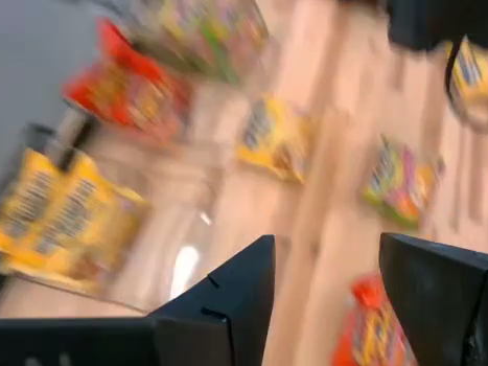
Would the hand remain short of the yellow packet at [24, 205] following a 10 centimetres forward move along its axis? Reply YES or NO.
YES
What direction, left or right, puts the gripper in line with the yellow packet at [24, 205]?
left
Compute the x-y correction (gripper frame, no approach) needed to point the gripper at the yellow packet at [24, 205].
33.9 centimetres left and 9.8 centimetres down
